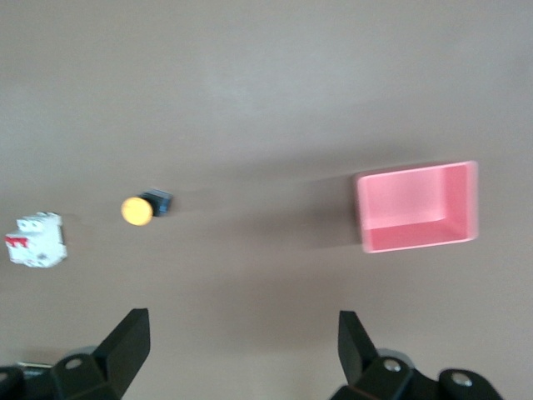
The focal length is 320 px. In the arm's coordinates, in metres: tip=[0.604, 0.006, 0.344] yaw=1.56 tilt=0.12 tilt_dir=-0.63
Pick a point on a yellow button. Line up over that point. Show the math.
Yellow button: pixel (137, 212)
Where the gripper would land: (274, 192)
Offset right in the picture ≈ -0.184 m
Offset up in the picture ≈ -0.012 m
Picture right, in the arm's axes = (cos(yaw), sin(yaw)) = (cos(1.56), sin(1.56)) = (0.011, 1.000)
Picture up, in the arm's axes = (-sin(yaw), cos(yaw)) = (-1.000, 0.011)
Move = offset right × picture right + offset up × picture up = -0.184 × (0.011, 1.000) + (-0.012) × (-1.000, 0.011) = (0.010, -0.184) m
New position = tip + move = (0.604, 0.006) + (0.010, -0.184) = (0.614, -0.178) m
Distance to move = √(0.010² + (-0.184)²) = 0.184 m
Lined up before moving (within 0.02 m)? 0.184 ≥ 0.02, so no
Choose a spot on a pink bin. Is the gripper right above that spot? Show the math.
Pink bin: pixel (420, 206)
Where the gripper would land: (274, 192)
Offset right in the picture ≈ 0.225 m
Offset up in the picture ≈ -0.021 m
Picture right, in the arm's axes = (cos(yaw), sin(yaw)) = (cos(1.56), sin(1.56)) = (0.011, 1.000)
Picture up, in the arm's axes = (-sin(yaw), cos(yaw)) = (-1.000, 0.011)
Move = offset right × picture right + offset up × picture up = 0.225 × (0.011, 1.000) + (-0.021) × (-1.000, 0.011) = (0.023, 0.225) m
New position = tip + move = (0.604, 0.006) + (0.023, 0.225) = (0.627, 0.231) m
Distance to move = √(0.023² + 0.225²) = 0.226 m
Lined up (within 0.02 m)? 0.226 ≥ 0.02, so no
